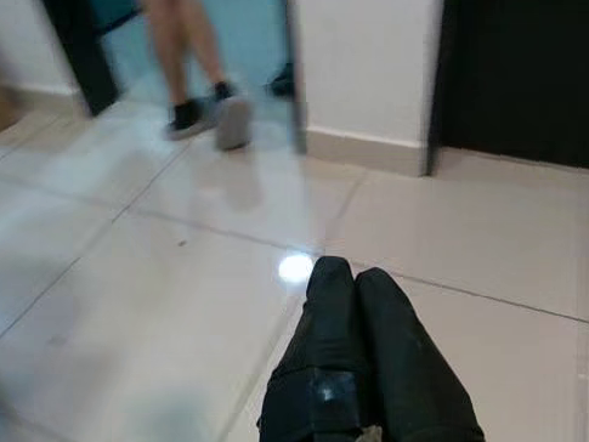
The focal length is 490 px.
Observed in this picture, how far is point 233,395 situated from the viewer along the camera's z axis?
2.964 feet

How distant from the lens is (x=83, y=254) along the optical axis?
121.5cm

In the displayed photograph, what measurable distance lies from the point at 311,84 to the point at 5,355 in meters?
0.92

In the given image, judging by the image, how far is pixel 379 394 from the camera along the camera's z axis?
0.219 ft

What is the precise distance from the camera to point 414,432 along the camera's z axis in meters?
0.06

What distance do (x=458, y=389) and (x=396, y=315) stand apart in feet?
0.05

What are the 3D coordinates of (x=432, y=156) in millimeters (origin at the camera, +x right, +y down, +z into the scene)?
(354, -165, 1256)

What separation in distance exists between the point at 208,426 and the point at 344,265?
0.86 m

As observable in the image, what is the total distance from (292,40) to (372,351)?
1210mm

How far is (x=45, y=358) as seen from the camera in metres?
1.00

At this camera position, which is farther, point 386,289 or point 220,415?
point 220,415

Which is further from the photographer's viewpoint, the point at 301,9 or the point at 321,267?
the point at 301,9

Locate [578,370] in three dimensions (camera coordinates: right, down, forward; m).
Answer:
(0.508, 0.268, 0.858)

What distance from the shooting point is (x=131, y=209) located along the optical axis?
1.32m

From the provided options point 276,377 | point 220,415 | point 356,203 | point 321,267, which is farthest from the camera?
point 356,203

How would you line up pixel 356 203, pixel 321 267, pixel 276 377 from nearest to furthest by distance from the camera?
pixel 276 377, pixel 321 267, pixel 356 203

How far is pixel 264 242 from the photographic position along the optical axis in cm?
117.6

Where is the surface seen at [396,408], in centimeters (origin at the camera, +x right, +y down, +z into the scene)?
(1.4, 2.5, 6.4)

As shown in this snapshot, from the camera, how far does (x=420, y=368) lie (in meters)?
0.07

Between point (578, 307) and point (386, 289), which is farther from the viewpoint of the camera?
point (578, 307)

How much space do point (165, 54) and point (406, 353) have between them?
4.673 ft

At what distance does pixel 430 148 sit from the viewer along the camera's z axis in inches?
48.37
